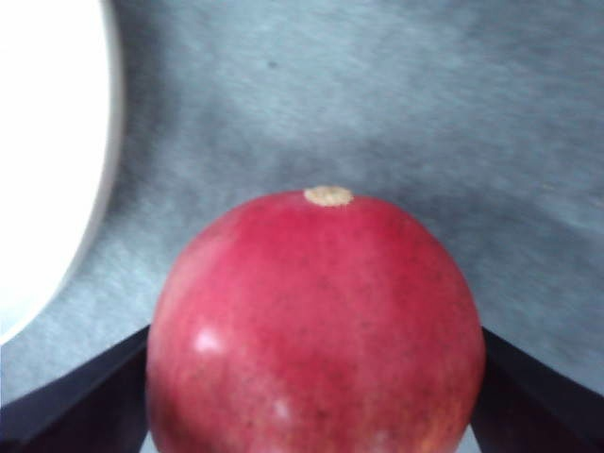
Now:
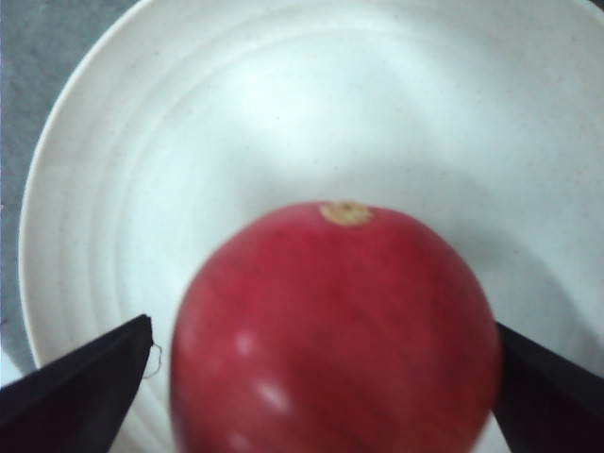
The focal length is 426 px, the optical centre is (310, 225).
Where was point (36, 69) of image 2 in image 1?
out of view
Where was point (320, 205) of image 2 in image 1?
moved
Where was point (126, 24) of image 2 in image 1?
out of view
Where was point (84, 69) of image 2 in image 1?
out of view
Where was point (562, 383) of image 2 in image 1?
on the gripper
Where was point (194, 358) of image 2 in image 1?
moved
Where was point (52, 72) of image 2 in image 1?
out of view
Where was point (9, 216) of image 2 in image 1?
out of view
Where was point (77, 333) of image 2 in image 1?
out of view
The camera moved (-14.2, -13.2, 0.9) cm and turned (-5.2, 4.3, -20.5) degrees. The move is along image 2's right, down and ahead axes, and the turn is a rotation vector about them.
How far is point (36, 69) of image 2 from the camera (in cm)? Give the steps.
Match in image 1: out of view, so can't triangulate
Estimated depth ≈ 15.3 cm
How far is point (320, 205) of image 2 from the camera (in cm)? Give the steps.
Match in image 1: it moved, so can't triangulate
Estimated depth ≈ 9.7 cm
